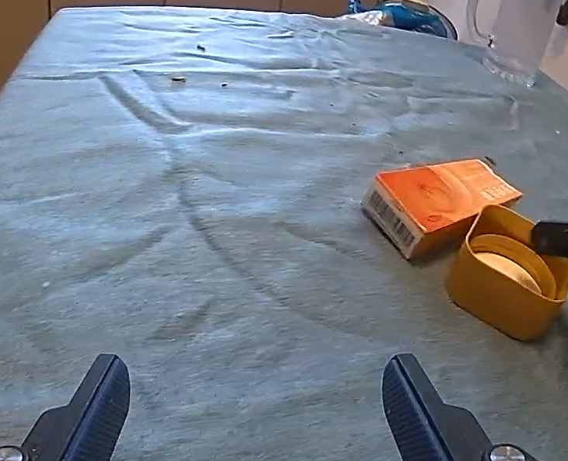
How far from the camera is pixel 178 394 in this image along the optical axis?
6.66 inches

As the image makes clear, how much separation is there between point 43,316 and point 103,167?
11.7cm

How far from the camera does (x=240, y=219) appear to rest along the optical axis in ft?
0.828

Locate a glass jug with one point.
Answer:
(518, 24)

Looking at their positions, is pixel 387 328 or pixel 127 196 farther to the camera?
pixel 127 196

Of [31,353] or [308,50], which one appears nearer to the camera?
[31,353]

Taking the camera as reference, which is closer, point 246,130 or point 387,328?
point 387,328

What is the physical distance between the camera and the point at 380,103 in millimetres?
409

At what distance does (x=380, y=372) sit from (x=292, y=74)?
30.7 cm

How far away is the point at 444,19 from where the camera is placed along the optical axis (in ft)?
3.252

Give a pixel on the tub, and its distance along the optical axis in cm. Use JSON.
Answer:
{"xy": [510, 281], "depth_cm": 21.0}

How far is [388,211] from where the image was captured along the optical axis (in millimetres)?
258

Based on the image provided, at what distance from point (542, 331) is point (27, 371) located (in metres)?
0.241

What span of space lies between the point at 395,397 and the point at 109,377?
6.9 centimetres

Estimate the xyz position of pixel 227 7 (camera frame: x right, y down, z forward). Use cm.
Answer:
(-17.2, -70.9, 139.2)

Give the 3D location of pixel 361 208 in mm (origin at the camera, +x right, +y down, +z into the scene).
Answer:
(46, -13, 282)

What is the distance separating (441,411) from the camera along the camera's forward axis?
0.302 feet

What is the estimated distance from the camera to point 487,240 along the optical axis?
0.855 ft

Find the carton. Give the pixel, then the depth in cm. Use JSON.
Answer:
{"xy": [440, 203], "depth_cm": 26.1}

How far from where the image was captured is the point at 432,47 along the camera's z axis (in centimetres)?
59.8
